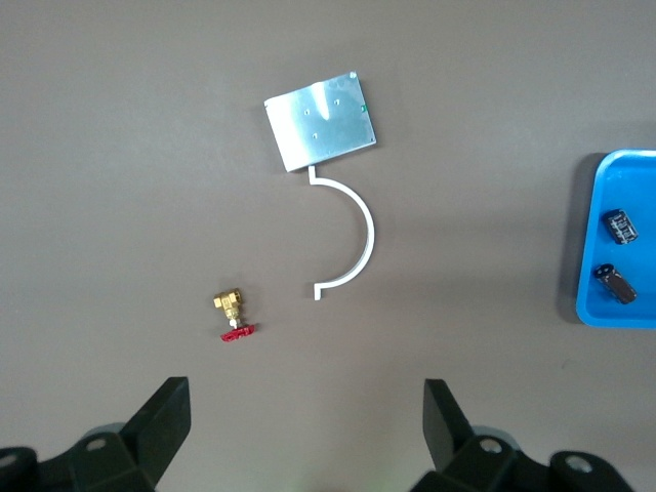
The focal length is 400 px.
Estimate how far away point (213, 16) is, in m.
0.55
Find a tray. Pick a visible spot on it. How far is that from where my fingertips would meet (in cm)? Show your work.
Where the fingertips would meet: pixel (306, 400), depth ~ 16.4 cm
Tray: pixel (625, 179), depth ~ 58.8 cm
Forward = object depth - fingertip depth = 58.8 - 16.4 = 42.4 cm
Right of the fingertips ~ 45.0 cm
Down from the fingertips ~ -16.8 cm
Straight-line distance = sqrt(forward**2 + right**2 + down**2) = sqrt(42.4**2 + 45.0**2 + (-16.8)**2) = 64.1 cm
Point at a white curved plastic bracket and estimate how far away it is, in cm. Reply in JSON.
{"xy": [318, 181], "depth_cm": 56.6}
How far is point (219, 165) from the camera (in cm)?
58.5
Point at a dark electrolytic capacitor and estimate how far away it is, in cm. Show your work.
Pixel: (607, 274)
Opposite edges: (599, 266), (632, 300)
Size in the image = sqrt((632 - 599)**2 + (300 - 266)**2) = 47 px
Actual size ~ 6.9 cm
Distance from the camera = focal length * actual size / size in the image = 400 * 6.9 / 47 = 58.7 cm
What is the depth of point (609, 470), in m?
0.10
